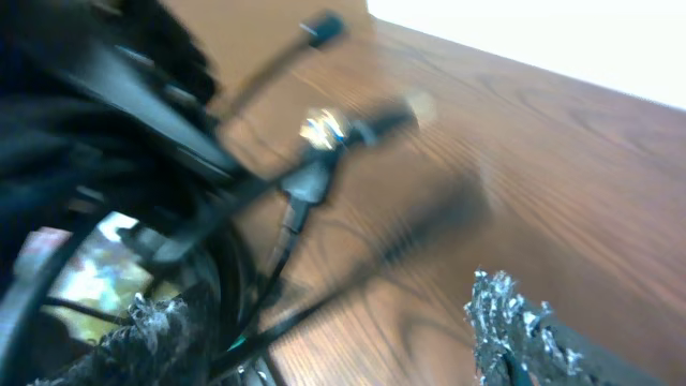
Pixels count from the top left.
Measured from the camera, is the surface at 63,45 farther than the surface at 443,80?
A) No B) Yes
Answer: A
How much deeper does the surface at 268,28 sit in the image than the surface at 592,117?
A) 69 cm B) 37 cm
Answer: B
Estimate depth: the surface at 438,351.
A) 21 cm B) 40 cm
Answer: B
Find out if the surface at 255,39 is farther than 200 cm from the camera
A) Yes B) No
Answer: B
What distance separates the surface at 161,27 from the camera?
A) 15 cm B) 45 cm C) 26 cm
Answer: A
